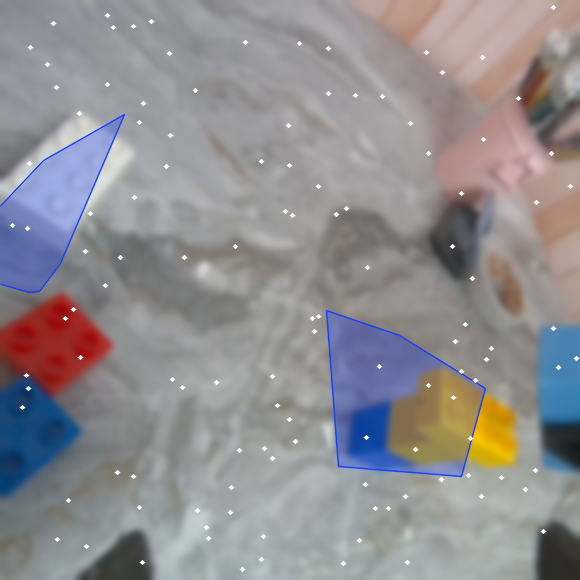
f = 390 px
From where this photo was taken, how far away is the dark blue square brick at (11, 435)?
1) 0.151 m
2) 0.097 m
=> 1) 0.151 m
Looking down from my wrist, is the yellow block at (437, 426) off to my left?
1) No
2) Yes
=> 1) No
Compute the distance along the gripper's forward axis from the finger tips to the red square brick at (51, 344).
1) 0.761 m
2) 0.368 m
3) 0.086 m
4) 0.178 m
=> 3) 0.086 m
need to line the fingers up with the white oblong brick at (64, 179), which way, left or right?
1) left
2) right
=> 1) left
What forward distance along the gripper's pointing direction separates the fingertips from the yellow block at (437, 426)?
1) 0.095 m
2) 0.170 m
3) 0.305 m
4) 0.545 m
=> 1) 0.095 m
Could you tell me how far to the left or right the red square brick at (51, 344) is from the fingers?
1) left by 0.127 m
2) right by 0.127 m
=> 1) left by 0.127 m
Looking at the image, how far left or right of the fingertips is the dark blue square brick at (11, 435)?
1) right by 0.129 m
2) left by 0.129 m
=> 2) left by 0.129 m
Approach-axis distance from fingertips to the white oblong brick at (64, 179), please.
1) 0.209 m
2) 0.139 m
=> 2) 0.139 m
